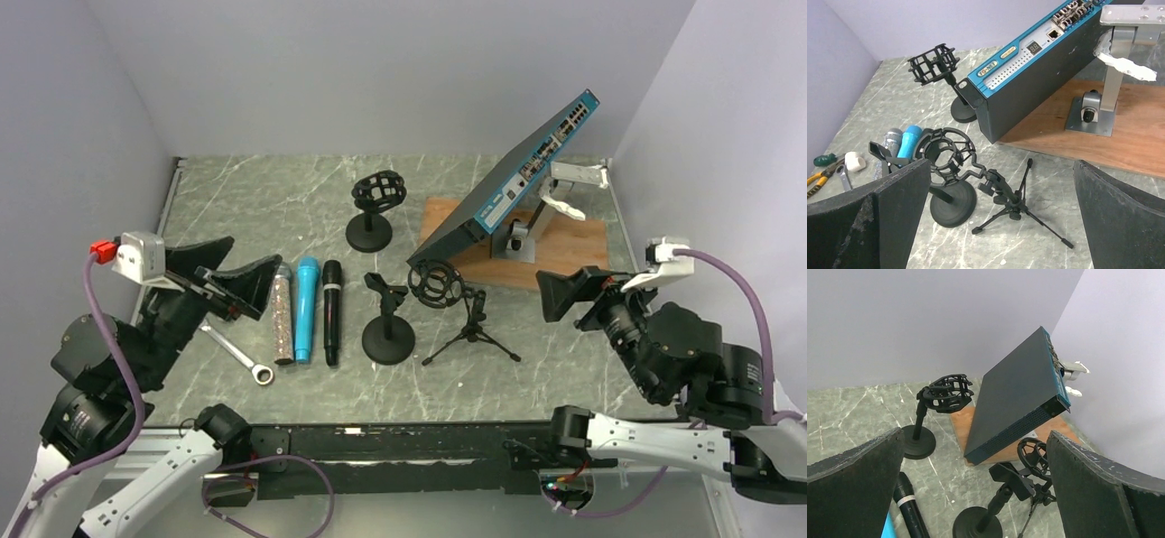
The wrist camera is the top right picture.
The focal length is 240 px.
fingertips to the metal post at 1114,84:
357 millimeters.
